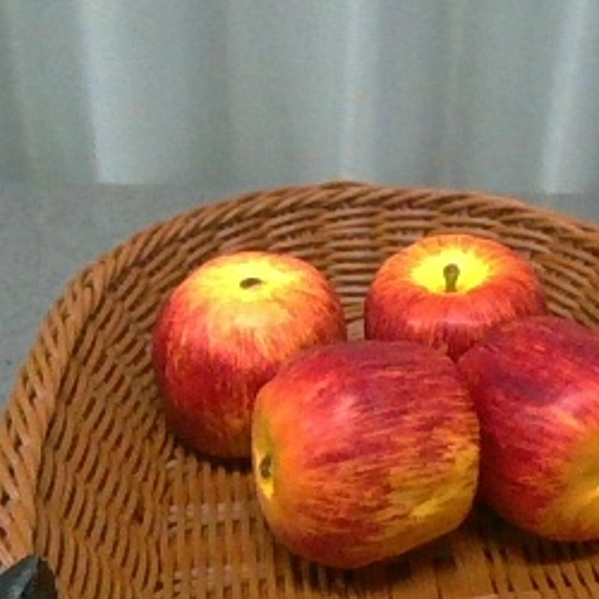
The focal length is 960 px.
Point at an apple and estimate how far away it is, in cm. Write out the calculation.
Pixel: (367, 451)
Edges: (252, 455), (478, 455)
Size in the image = 478 - 252 = 226 px
Real size ≈ 6.6 cm
Distance = focal length * real size / size in the image = 960 * 6.6 / 226 = 28.0 cm
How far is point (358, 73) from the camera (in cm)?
60.2
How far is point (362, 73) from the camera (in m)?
0.602
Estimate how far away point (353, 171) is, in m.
0.637
